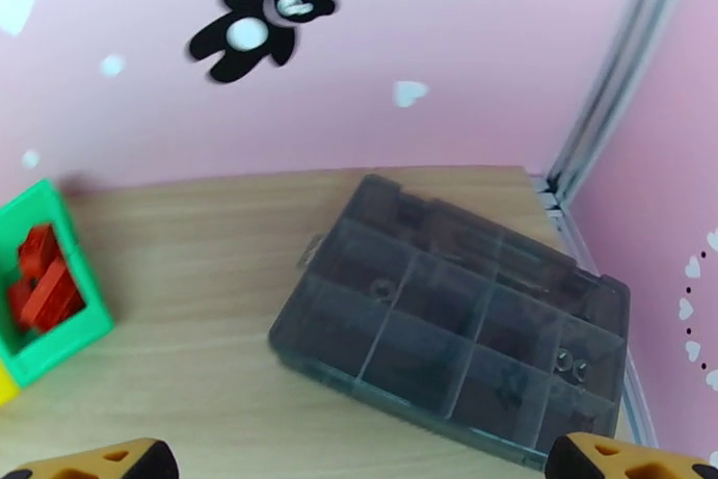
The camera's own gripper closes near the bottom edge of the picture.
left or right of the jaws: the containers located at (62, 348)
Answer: left
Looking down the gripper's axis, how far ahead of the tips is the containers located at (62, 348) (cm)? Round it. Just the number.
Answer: 18
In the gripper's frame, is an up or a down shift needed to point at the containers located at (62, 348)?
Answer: down
